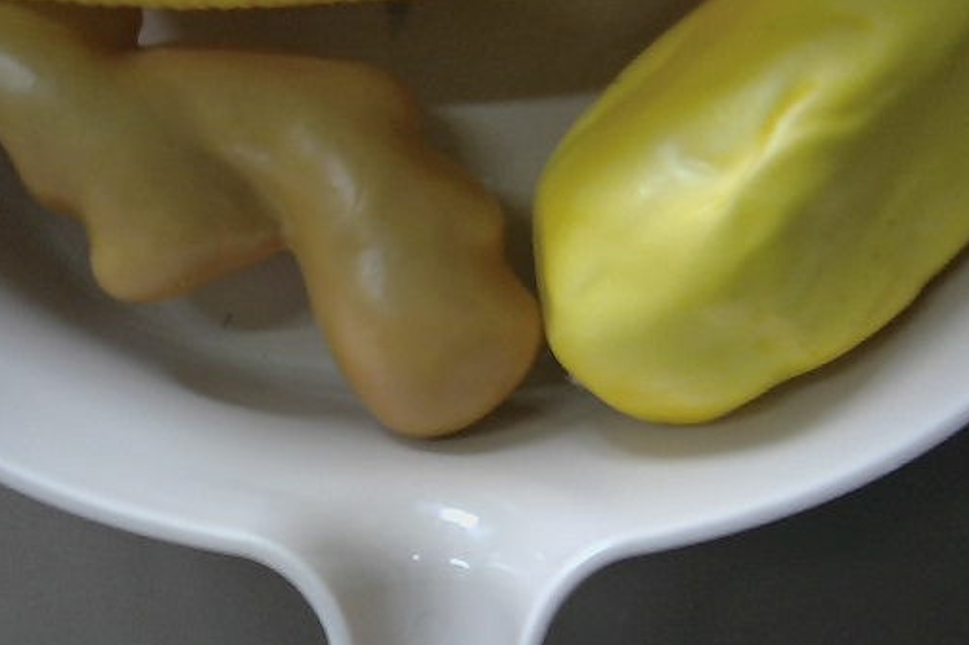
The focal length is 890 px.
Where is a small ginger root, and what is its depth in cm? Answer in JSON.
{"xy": [198, 163], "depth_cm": 15.7}
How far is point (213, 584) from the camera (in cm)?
20.6
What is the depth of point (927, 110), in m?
0.133
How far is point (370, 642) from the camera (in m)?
0.139
